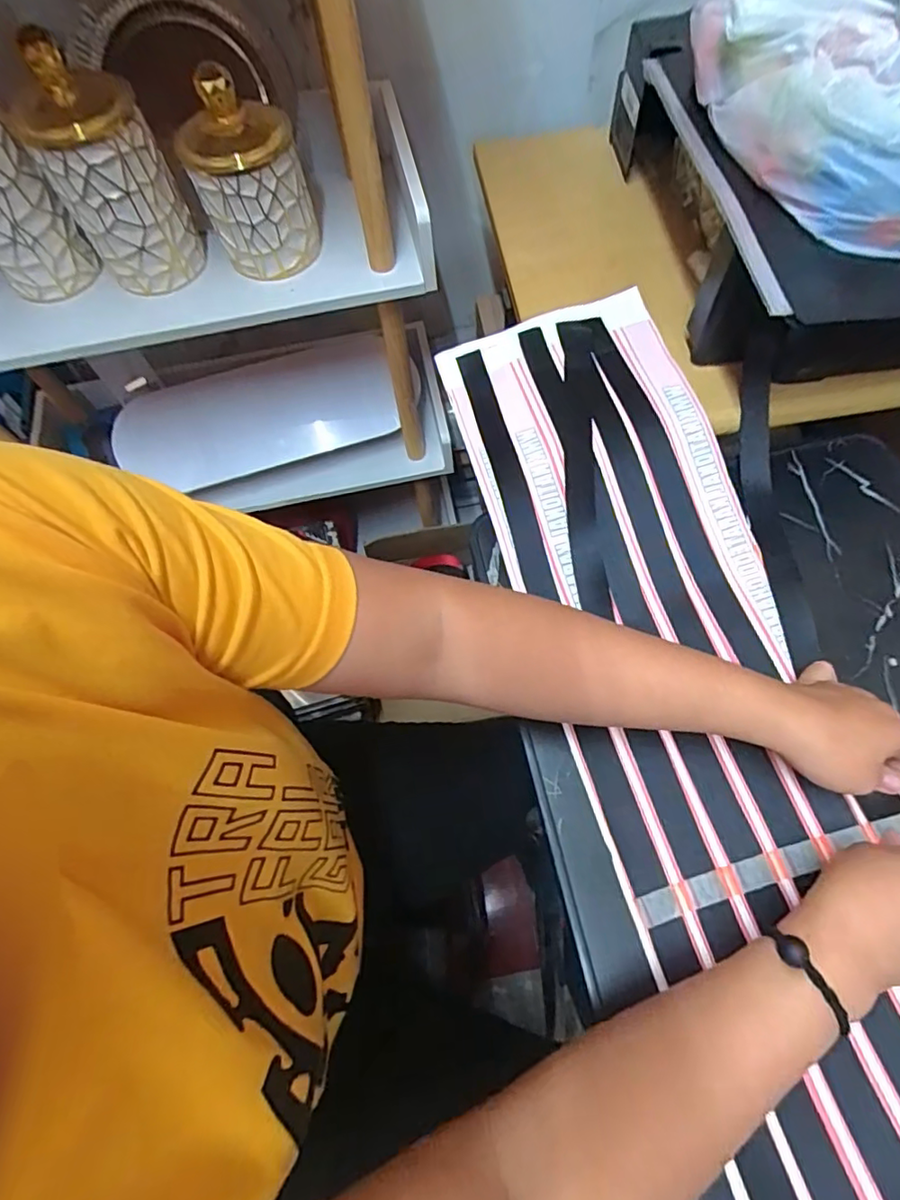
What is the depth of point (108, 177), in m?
0.50
